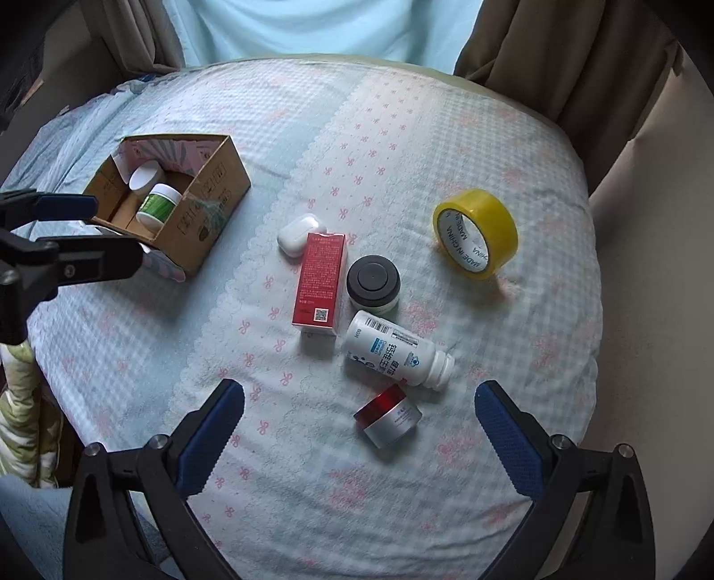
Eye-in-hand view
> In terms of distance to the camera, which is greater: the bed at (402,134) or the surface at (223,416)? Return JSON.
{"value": "bed at (402,134)"}
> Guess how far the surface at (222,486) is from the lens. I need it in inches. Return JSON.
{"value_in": 8.9}
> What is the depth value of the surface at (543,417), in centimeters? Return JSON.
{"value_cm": 24.5}
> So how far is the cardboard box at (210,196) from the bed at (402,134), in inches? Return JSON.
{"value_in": 12.1}
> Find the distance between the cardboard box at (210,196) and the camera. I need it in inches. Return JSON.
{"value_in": 11.1}
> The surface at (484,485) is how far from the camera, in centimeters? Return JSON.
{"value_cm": 22.3}
